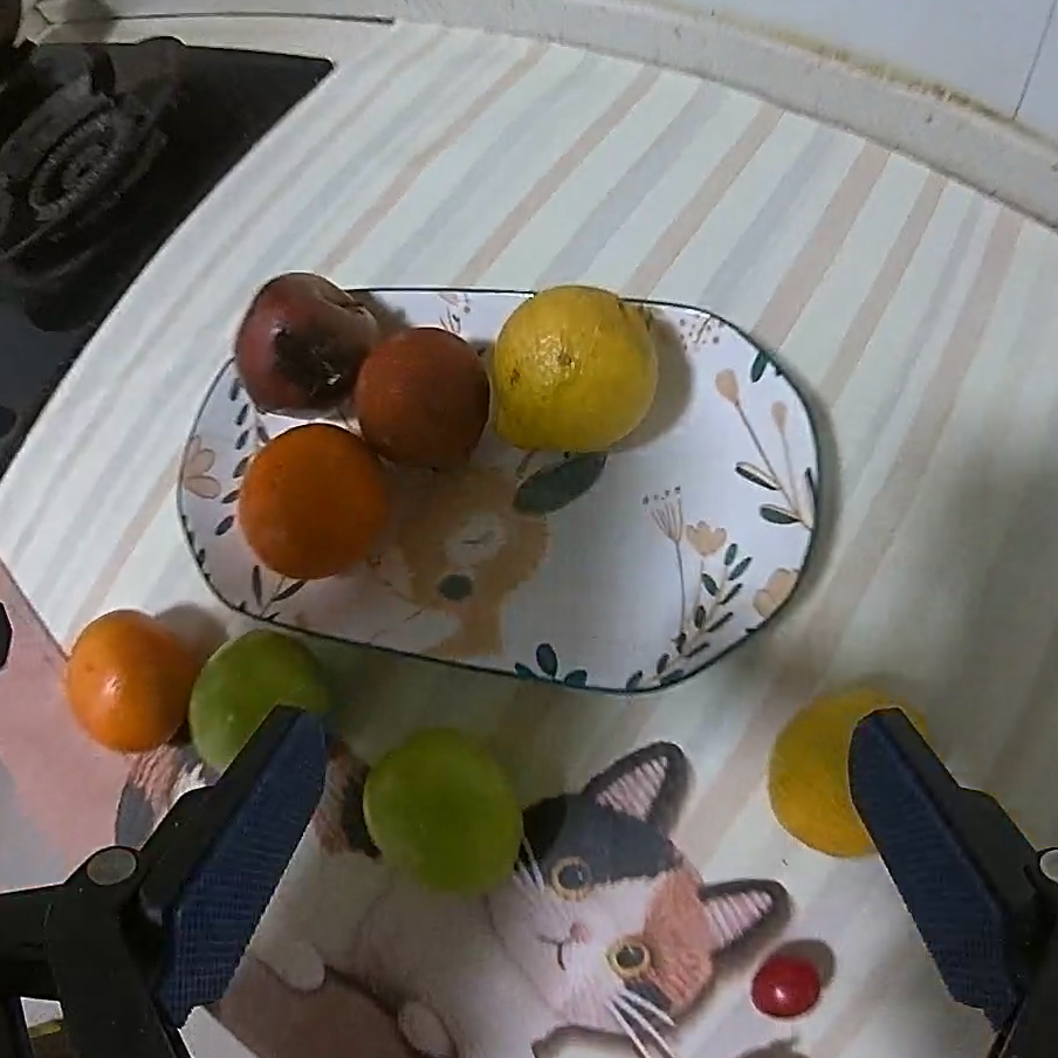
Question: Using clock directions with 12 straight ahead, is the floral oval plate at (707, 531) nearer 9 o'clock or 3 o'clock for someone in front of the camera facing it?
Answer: 9 o'clock

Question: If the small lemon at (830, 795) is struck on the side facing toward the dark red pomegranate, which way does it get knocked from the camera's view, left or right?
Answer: right

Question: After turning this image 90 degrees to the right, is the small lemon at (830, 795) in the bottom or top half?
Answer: bottom

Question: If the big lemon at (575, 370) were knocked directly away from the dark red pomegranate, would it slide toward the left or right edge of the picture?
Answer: right

